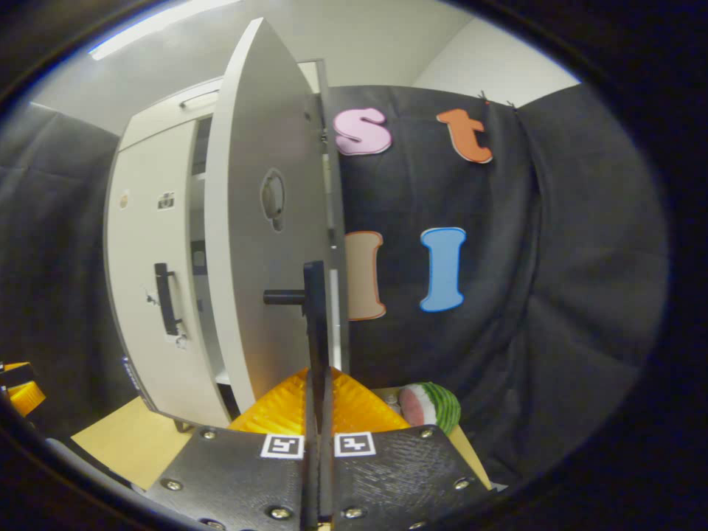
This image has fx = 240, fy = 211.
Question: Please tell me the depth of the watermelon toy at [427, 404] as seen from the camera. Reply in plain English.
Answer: Approximately 435 millimetres.

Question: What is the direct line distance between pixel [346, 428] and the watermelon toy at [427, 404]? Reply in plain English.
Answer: Approximately 493 millimetres.

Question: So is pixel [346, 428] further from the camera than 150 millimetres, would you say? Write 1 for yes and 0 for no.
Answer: 0

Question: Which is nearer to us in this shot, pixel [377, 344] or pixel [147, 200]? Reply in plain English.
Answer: Pixel [147, 200] is nearer the lens.

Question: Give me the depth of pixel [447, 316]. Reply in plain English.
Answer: About 761 millimetres from the camera.

